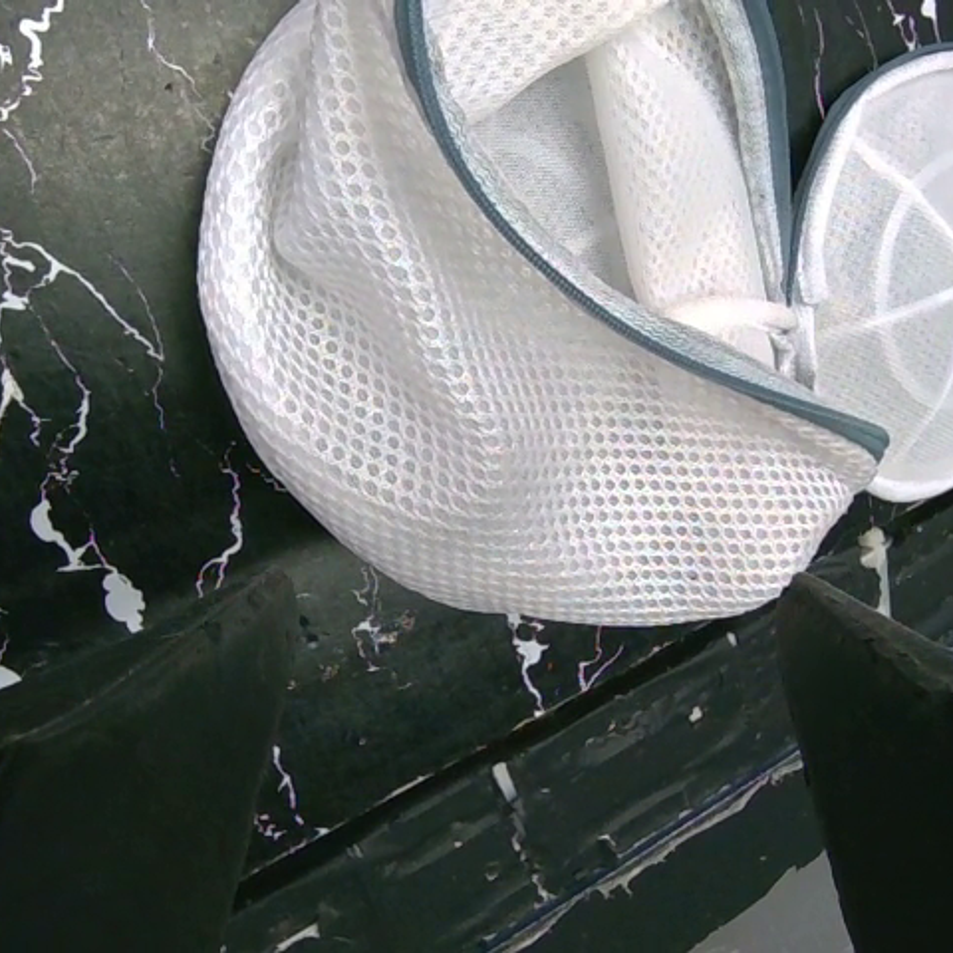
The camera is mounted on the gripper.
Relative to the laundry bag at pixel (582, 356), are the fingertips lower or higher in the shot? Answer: lower
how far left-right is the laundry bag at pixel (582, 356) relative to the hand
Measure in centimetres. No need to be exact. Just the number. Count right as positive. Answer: +1
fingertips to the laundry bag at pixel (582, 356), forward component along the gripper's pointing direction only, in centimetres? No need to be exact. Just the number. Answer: 6
